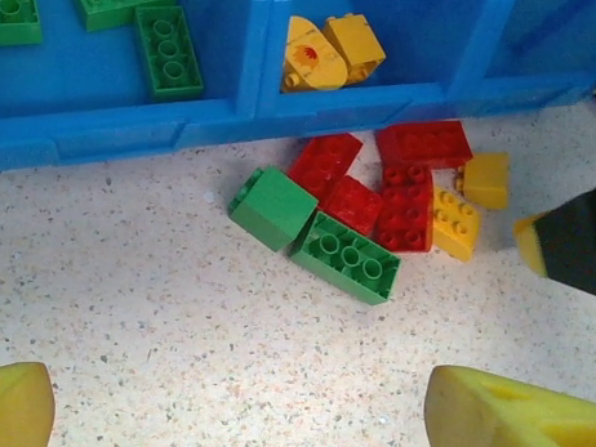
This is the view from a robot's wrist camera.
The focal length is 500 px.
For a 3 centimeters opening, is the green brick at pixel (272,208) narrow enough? No.
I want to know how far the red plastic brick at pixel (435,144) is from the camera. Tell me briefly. About 36.5 centimeters from the camera.
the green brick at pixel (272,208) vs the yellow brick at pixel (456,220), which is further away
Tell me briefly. Farther: the yellow brick
